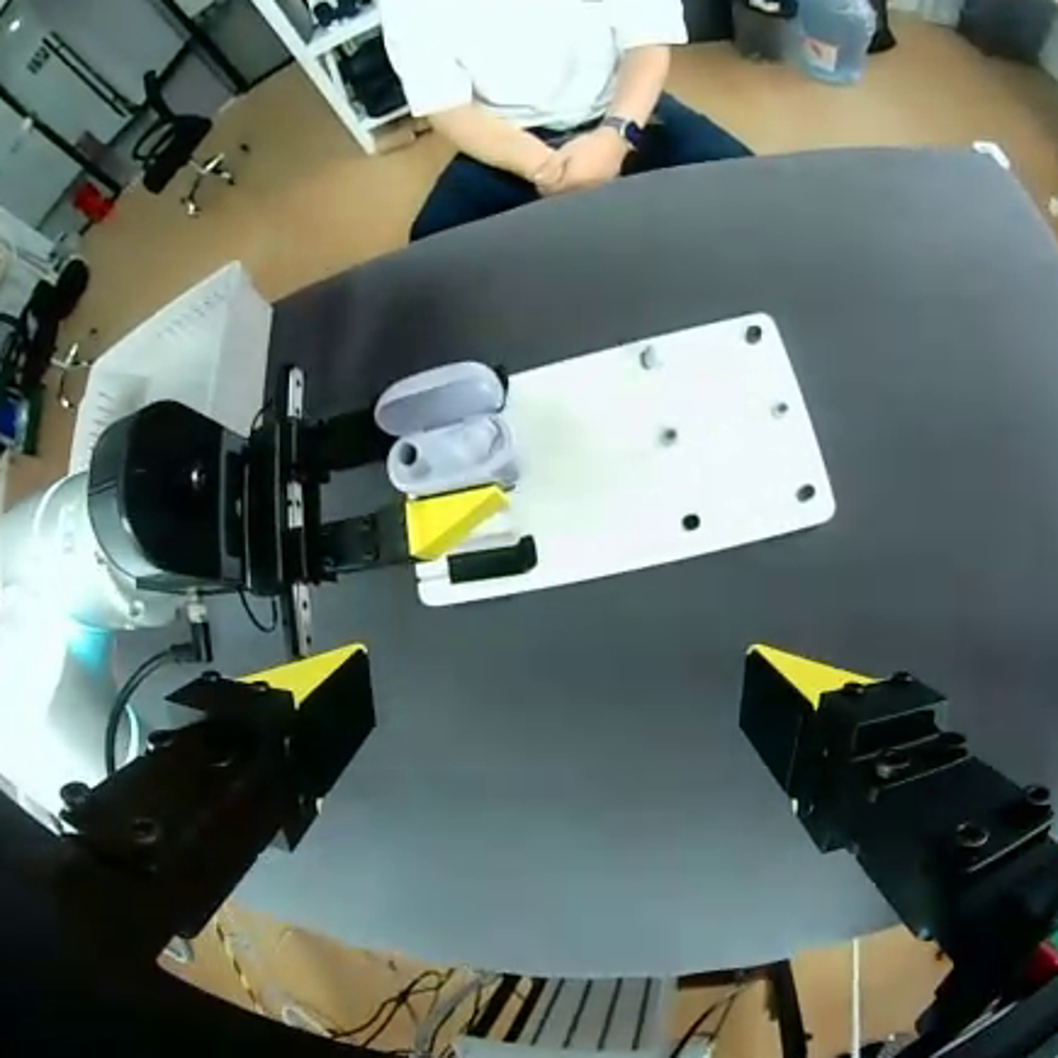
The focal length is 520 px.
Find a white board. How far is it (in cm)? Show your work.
Location: (670, 446)
Edge pixels: (580, 358), (633, 571)
Size in the image = √((633 - 580)² + (571 - 358)²) = 219 px
Actual size ≈ 16.0 cm
Depth = focal length × actual size / size in the image = 520 × 16.0 / 219 = 38.0 cm
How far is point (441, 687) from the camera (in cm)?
34.9
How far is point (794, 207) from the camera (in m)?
0.383
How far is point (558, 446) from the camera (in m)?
0.366
